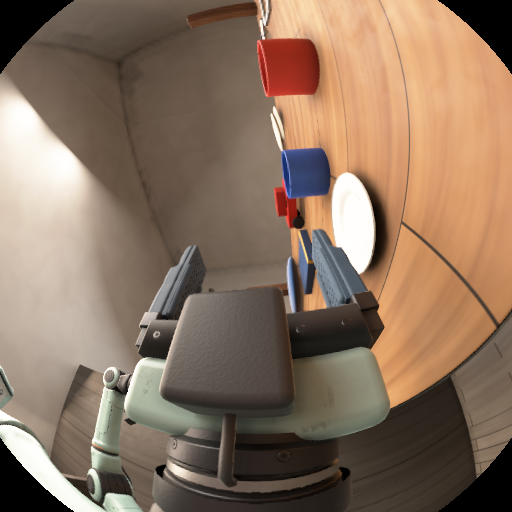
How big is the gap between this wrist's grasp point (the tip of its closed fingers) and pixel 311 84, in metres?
0.242

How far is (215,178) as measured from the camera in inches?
80.78

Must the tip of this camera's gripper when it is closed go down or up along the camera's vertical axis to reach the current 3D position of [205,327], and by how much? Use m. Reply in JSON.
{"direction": "down", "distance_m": 0.023}

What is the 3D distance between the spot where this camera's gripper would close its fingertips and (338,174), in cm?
15.5

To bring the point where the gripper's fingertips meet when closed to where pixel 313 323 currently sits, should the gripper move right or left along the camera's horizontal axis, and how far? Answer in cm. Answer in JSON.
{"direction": "right", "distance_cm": 2.2}

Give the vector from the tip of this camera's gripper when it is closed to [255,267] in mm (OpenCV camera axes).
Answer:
(-7, 171, 2579)

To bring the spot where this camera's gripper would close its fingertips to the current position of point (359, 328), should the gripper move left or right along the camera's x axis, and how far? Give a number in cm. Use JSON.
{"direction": "right", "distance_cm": 3.9}

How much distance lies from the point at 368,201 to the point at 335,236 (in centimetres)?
10.4

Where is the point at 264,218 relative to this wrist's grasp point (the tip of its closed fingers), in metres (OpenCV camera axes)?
(0.107, -0.467, 2.187)

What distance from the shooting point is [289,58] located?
0.461ft

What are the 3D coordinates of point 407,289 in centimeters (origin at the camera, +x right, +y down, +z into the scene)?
(11.3, 2.5, 10.8)

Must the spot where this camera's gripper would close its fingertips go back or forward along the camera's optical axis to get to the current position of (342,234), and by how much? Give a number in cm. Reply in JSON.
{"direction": "forward", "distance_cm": 6.0}

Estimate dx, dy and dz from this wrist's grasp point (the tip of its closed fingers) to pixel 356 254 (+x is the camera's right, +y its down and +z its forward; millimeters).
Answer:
(109, 2, 28)

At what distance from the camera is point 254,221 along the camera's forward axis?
2.370 metres

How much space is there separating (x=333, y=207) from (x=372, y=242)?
0.100 meters

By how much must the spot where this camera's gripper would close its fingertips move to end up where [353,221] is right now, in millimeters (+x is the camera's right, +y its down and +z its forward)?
(107, -34, 28)

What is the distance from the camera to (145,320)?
88 mm

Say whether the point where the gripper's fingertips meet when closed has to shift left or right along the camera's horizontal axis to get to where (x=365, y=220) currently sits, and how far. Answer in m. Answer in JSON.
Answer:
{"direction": "right", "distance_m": 0.105}

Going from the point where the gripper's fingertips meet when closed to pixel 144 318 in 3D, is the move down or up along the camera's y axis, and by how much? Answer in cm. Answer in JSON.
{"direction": "down", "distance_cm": 3.9}

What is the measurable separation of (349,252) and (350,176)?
3.44 inches
